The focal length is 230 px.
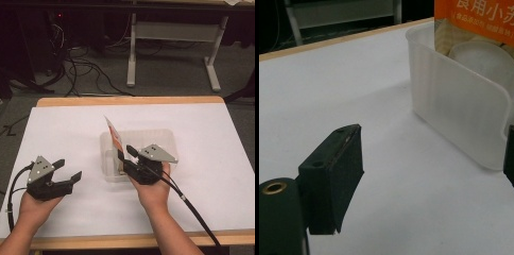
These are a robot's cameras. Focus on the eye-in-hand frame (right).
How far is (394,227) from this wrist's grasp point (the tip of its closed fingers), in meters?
0.098

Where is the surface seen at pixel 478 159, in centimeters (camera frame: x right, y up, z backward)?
(8.8, -3.1, -21.3)

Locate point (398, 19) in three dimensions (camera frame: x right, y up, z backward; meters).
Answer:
(0.097, 0.828, -1.767)

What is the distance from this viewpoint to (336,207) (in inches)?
2.86

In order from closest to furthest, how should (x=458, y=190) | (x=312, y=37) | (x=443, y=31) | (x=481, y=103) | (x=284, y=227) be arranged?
1. (x=284, y=227)
2. (x=481, y=103)
3. (x=458, y=190)
4. (x=443, y=31)
5. (x=312, y=37)

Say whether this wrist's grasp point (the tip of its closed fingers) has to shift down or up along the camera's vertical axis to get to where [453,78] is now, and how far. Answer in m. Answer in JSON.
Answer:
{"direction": "up", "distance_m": 0.049}

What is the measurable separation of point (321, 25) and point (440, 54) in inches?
65.02

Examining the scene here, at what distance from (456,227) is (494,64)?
0.147 m

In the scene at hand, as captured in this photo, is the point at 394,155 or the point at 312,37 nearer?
the point at 394,155

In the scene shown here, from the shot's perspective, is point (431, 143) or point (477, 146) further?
point (431, 143)

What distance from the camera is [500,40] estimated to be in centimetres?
19.0

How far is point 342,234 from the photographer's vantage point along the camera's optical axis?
178 millimetres

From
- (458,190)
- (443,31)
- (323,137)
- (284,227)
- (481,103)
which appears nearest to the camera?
(284,227)

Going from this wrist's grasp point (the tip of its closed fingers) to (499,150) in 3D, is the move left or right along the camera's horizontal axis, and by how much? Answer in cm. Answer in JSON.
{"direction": "right", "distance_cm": 7.4}

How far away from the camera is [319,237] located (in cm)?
17.7

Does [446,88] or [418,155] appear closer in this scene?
[446,88]

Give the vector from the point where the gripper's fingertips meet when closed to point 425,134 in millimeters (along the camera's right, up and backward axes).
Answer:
(20, 0, -138)

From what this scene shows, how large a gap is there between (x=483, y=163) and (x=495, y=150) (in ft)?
0.081

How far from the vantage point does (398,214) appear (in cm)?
18.7

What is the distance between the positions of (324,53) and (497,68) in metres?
0.284

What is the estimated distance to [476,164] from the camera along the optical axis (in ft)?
0.715

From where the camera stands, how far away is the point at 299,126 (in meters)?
0.265

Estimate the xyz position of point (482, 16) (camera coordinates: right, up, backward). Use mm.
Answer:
(83, 96, -190)

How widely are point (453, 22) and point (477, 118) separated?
0.095 metres

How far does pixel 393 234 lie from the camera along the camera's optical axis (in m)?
0.175

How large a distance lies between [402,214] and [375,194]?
0.030 m

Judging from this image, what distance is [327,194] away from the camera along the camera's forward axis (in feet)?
0.226
